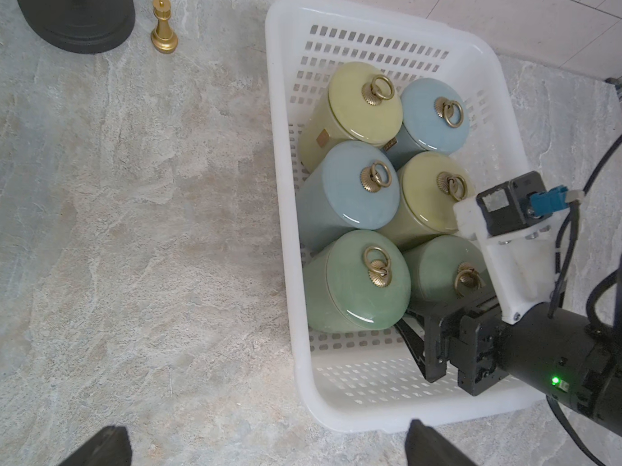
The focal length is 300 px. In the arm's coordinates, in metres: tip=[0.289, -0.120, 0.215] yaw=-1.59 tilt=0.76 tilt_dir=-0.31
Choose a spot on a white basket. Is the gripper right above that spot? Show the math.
White basket: pixel (284, 216)
Where the gripper would land: (213, 376)
Error right in the picture ≈ 0.039 m
Error up in the picture ≈ 0.114 m
Picture right, in the arm's axes = (cos(yaw), sin(yaw)) = (cos(-1.59), sin(-1.59)) = (-0.019, -1.000)
Picture up, in the arm's axes = (-sin(yaw), cos(yaw)) = (1.000, -0.019)
Move = error right × picture right + error up × picture up = 0.039 × (-0.019, -1.000) + 0.114 × (1.000, -0.019) = (0.113, -0.041) m
Target = tip + move = (0.289, -0.120) + (0.113, -0.041) = (0.402, -0.161) m
Length of the move = √(0.113² + (-0.041)²) = 0.120 m
Lined up (within 0.02 m)? 0.120 ≥ 0.02, so no
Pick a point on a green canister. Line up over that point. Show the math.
Green canister: pixel (438, 262)
Where the gripper would land: (213, 376)
Error right in the picture ≈ 0.181 m
Error up in the picture ≈ 0.091 m
Picture right, in the arm's axes = (cos(yaw), sin(yaw)) = (cos(-1.59), sin(-1.59)) = (-0.019, -1.000)
Picture up, in the arm's axes = (-sin(yaw), cos(yaw)) = (1.000, -0.019)
Move = error right × picture right + error up × picture up = 0.181 × (-0.019, -1.000) + 0.091 × (1.000, -0.019) = (0.088, -0.183) m
Target = tip + move = (0.289, -0.120) + (0.088, -0.183) = (0.377, -0.303) m
Length of the move = √(0.088² + (-0.183)²) = 0.203 m
Lined up before moving (within 0.02 m)? 0.203 ≥ 0.02, so no
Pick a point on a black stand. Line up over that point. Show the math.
Black stand: pixel (75, 14)
Where the gripper would land: (213, 376)
Error right in the picture ≈ -0.155 m
Error up in the picture ≈ 0.335 m
Picture right, in the arm's axes = (cos(yaw), sin(yaw)) = (cos(-1.59), sin(-1.59)) = (-0.019, -1.000)
Picture up, in the arm's axes = (-sin(yaw), cos(yaw)) = (1.000, -0.019)
Move = error right × picture right + error up × picture up = -0.155 × (-0.019, -1.000) + 0.335 × (1.000, -0.019) = (0.338, 0.149) m
Target = tip + move = (0.289, -0.120) + (0.338, 0.149) = (0.627, 0.029) m
Length of the move = √(0.338² + 0.149²) = 0.369 m
Lined up before moving (within 0.02 m)? 0.369 ≥ 0.02, so no
